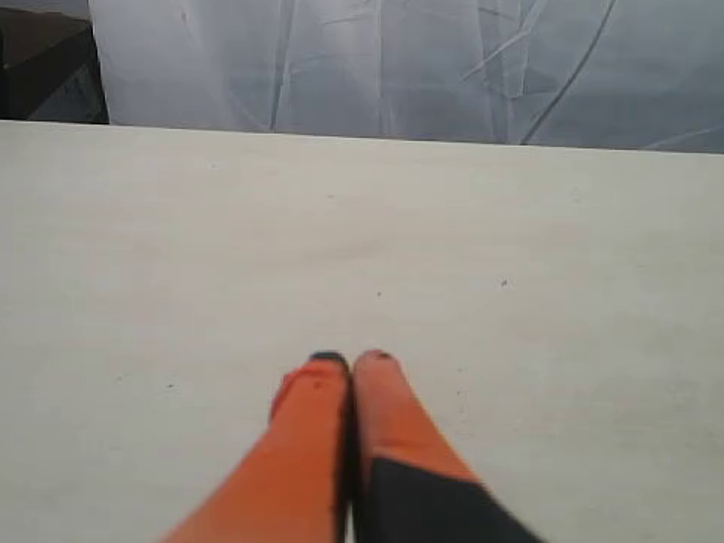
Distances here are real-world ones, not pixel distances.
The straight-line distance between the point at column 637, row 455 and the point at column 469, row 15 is 528 mm.
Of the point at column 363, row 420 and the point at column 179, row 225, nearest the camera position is the point at column 363, row 420.
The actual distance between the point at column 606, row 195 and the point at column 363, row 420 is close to 551 mm.
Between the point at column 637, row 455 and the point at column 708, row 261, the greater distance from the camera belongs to the point at column 708, row 261.
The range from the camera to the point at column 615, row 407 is 406 mm.
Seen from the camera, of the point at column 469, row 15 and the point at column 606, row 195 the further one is the point at column 469, row 15.
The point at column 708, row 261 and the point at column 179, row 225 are 379 mm apart.
